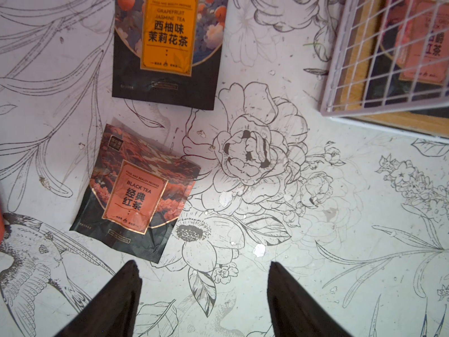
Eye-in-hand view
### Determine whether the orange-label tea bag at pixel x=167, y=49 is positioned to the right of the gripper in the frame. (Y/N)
N

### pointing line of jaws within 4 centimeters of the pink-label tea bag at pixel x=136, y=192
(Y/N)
N

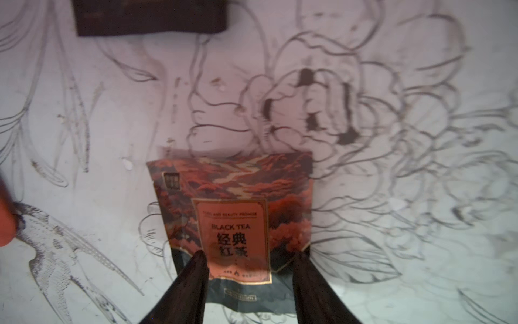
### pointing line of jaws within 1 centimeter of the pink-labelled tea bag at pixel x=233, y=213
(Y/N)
N

